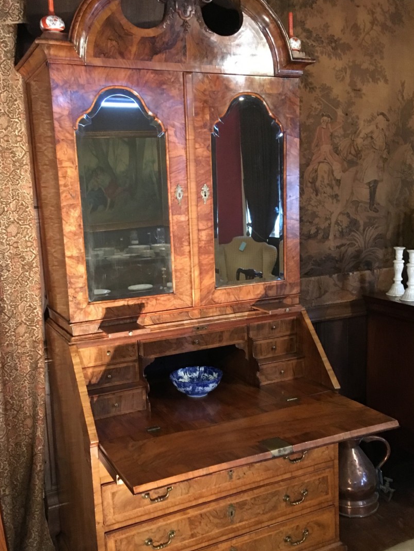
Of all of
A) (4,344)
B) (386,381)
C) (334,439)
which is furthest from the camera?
(386,381)

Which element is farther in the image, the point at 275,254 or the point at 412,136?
the point at 412,136

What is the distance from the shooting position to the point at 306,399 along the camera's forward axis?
6.41ft

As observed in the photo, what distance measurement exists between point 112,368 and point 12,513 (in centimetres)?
78

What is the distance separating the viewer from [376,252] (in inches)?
112

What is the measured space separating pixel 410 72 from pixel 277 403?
185 centimetres

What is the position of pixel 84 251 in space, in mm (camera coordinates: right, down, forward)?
(-391, -75, 1770)

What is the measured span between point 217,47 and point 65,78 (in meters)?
0.52

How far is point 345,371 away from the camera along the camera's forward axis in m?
2.80

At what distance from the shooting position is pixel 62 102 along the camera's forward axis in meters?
1.69

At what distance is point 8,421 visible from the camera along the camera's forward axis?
2.06 m

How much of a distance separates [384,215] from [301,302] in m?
0.65

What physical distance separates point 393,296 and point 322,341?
41 centimetres

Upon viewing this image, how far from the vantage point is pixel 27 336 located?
2042 millimetres

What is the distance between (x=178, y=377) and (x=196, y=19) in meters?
1.25

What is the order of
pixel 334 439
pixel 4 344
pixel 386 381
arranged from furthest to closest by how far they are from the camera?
pixel 386 381 > pixel 4 344 > pixel 334 439

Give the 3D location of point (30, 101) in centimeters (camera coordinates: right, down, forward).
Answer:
(-61, -60, 194)

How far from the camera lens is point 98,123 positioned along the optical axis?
5.74ft

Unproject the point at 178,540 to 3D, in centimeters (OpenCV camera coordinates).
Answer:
(-9, 86, 175)

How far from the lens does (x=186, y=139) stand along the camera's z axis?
1863 mm

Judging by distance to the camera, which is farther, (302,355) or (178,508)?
(302,355)

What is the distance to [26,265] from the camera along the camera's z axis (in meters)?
2.02

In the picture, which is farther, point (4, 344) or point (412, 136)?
point (412, 136)
